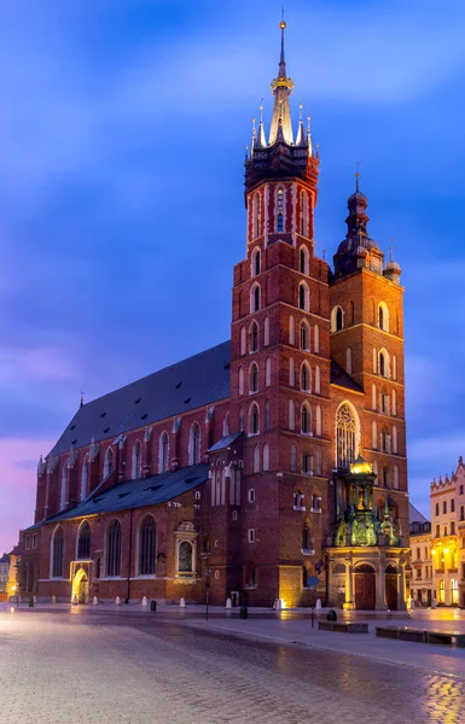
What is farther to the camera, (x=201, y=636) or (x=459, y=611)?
(x=459, y=611)

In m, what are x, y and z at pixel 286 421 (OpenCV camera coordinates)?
(3.92, 4.31, 59.53)

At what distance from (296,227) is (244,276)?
18.8 feet

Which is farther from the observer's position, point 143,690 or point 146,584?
point 146,584

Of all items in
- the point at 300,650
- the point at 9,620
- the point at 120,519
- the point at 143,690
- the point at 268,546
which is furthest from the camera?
the point at 120,519

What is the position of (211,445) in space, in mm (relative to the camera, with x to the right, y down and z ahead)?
(-1687, 6897, 67875)

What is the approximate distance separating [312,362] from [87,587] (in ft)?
95.9

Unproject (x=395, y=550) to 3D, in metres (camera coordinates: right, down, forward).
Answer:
(11.13, 12.91, 56.41)

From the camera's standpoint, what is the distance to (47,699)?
1330 centimetres

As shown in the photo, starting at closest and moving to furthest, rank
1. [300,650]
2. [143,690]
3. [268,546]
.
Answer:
[143,690]
[300,650]
[268,546]

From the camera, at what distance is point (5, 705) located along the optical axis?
499 inches

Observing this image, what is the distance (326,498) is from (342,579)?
6.20 m

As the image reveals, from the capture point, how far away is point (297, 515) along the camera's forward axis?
58.3 meters

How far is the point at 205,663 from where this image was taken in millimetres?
19062

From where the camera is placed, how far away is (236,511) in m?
60.5

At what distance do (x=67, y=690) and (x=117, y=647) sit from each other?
9197mm

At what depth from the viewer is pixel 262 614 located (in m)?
48.9

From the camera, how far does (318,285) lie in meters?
65.4

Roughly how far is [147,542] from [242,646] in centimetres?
4066

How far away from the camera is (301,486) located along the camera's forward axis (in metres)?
59.3

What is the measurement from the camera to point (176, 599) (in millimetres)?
59750

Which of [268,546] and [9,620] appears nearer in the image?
[9,620]

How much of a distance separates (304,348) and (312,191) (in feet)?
46.5
